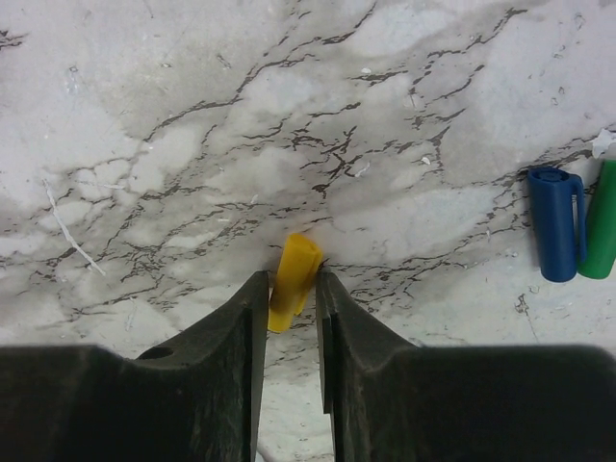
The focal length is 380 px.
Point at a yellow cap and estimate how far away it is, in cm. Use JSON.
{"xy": [302, 255], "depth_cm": 13.9}
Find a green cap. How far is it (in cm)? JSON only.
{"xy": [602, 214], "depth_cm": 12.4}
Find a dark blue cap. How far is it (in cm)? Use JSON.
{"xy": [554, 187], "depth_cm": 11.7}
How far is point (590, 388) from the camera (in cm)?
3.2
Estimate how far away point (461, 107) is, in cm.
11.9
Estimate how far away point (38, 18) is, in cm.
11.4
